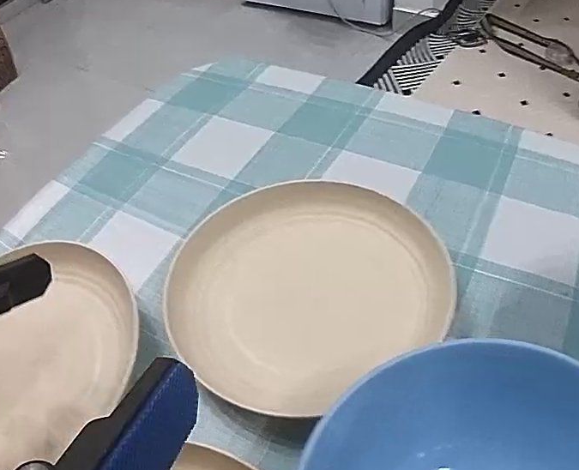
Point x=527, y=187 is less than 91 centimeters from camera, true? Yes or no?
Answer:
yes
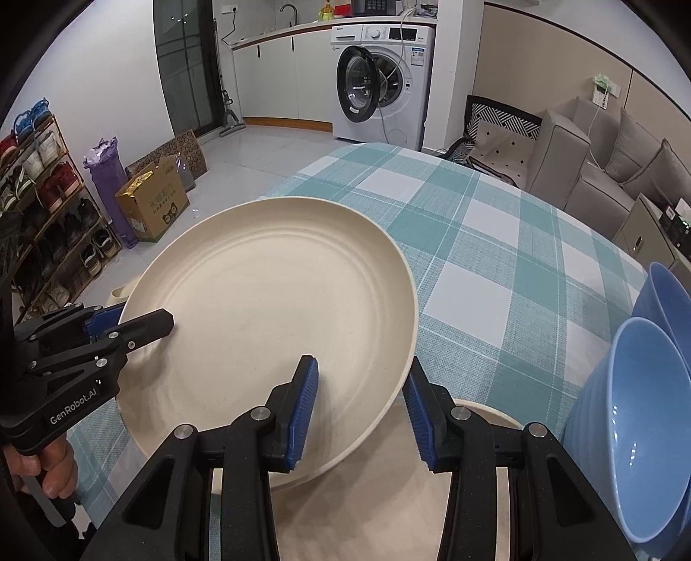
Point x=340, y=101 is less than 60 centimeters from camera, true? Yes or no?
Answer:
no
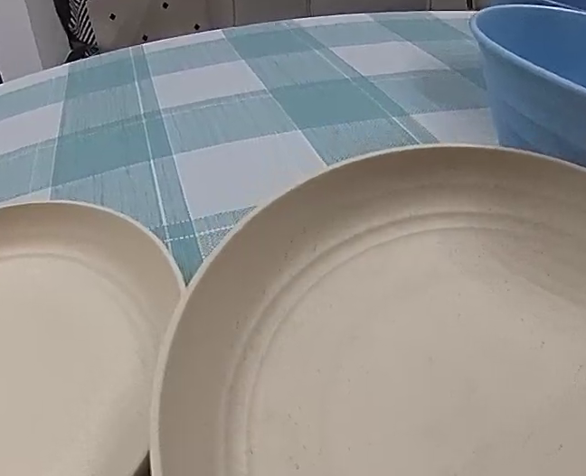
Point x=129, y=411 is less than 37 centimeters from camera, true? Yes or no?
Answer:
yes
